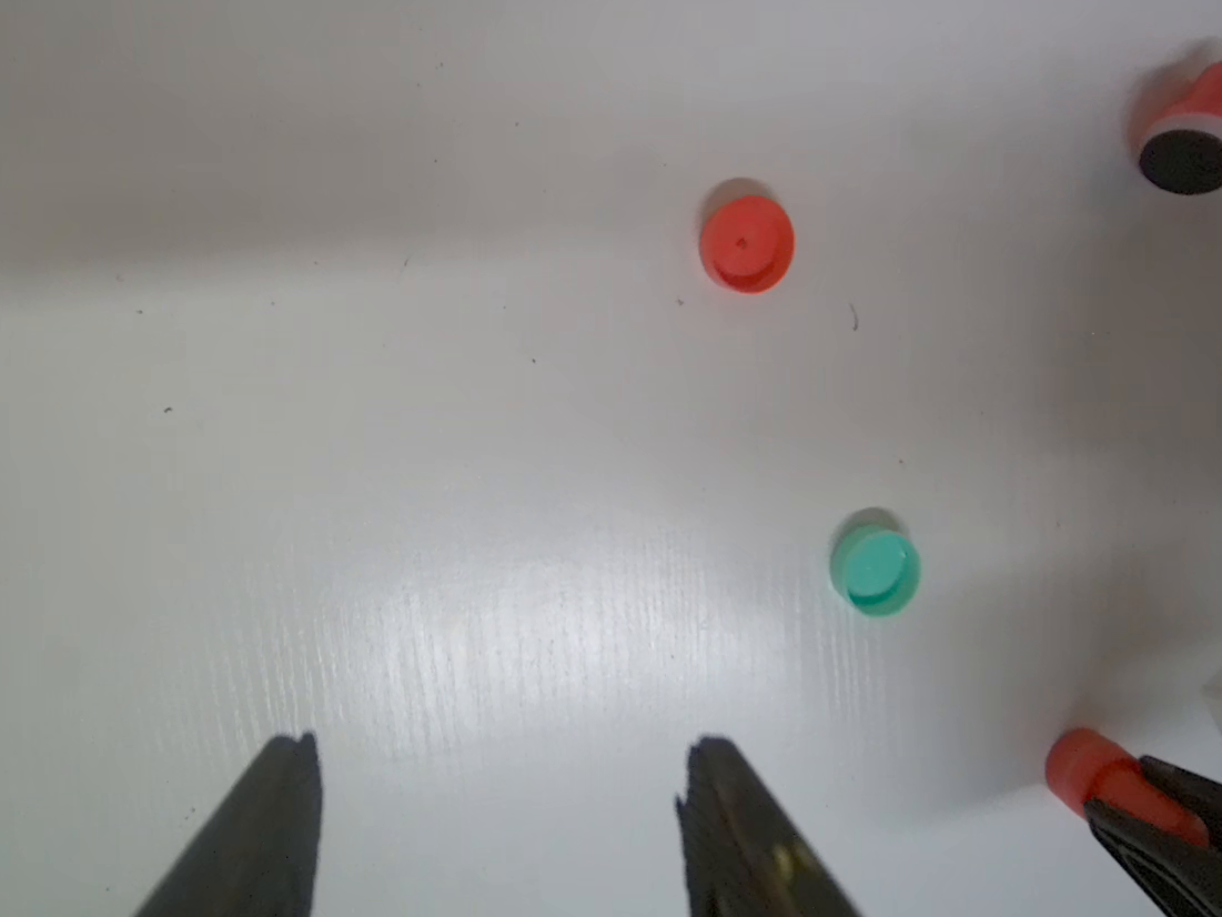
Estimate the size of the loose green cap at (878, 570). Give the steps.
Real size ≈ 3.2 cm
Endpoints: (840, 531), (909, 601)
Size in the image = √((909 - 840)² + (601 - 531)²) = 98 px
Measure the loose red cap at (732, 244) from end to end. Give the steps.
Real size ≈ 2.8 cm
Endpoints: (698, 244), (795, 244)
Size in the image = 795 - 698 = 97 px
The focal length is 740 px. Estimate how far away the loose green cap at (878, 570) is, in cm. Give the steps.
Depth = focal length · real size / size in the image = 740 · 3.2 / 98 = 24.2 cm
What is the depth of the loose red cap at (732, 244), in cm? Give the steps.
Depth = focal length · real size / size in the image = 740 · 2.8 / 97 = 21.4 cm
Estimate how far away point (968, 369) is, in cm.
23.6
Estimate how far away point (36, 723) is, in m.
0.207
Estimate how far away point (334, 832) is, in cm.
22.3
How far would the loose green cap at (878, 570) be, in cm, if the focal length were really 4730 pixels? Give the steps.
Depth = focal length · real size / size in the image = 4730 · 3.2 / 98 = 154.4 cm
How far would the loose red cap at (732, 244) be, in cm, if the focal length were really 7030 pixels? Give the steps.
Depth = focal length · real size / size in the image = 7030 · 2.8 / 97 = 202.9 cm
